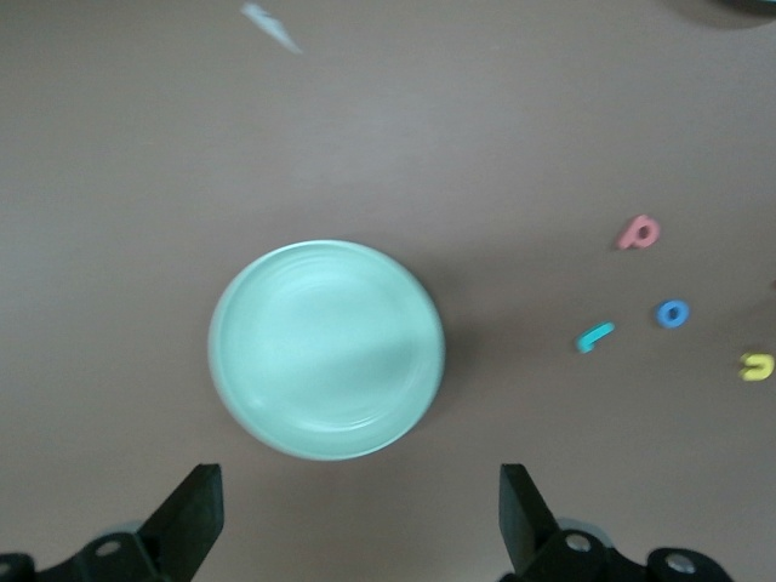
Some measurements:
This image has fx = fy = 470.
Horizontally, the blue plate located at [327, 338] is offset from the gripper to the left.
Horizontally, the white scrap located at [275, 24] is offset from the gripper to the left.
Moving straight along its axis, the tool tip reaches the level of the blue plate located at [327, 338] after 25.8 cm.
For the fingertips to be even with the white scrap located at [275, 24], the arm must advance 23.6 cm.
